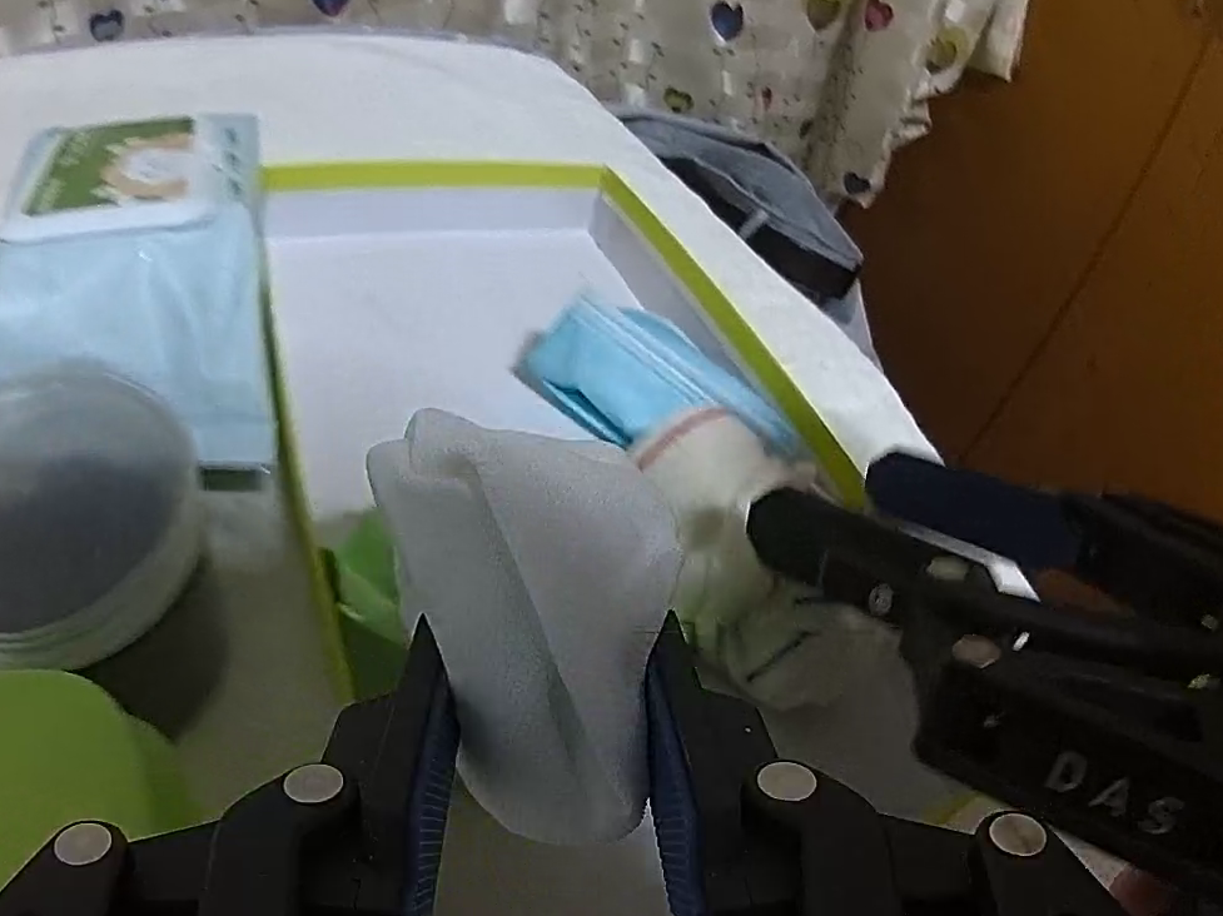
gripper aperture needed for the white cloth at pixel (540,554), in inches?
1.3

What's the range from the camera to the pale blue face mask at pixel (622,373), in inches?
9.1

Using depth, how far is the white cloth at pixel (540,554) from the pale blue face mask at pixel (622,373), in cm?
14.4

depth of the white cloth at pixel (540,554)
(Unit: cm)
9.3

